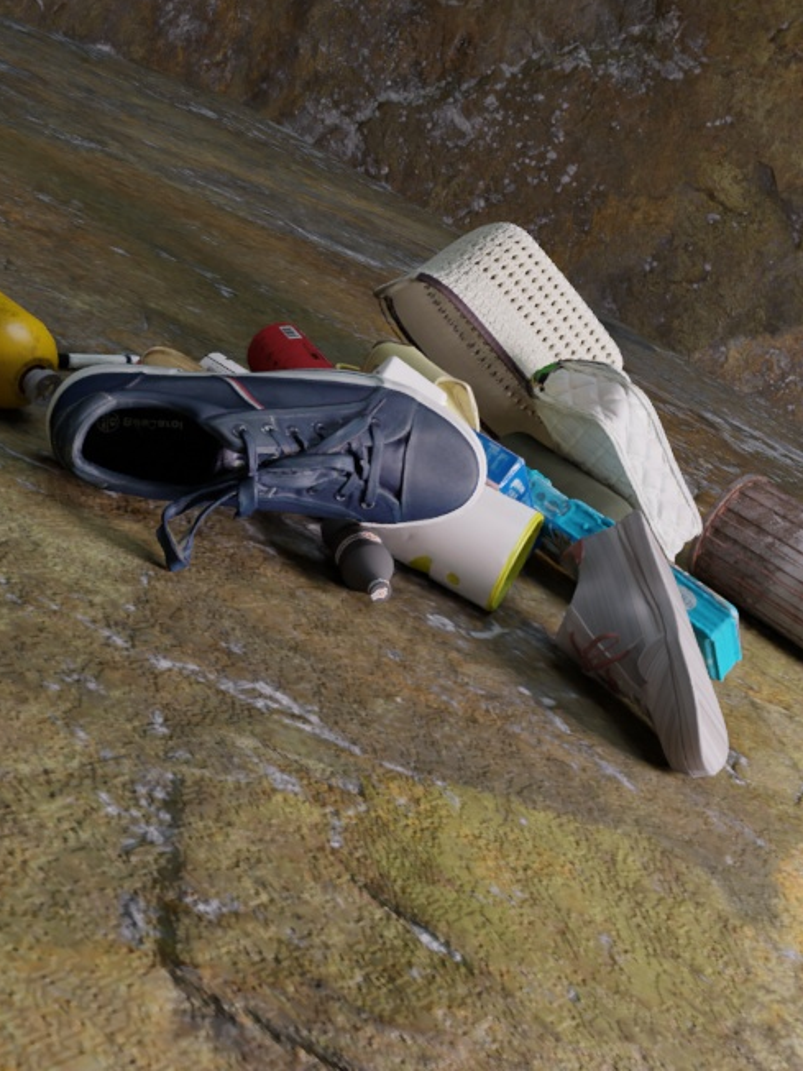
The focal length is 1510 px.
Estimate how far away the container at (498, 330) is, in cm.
152.2
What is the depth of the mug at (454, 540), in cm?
112.5
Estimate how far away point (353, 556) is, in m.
1.03
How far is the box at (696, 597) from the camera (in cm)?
124.5
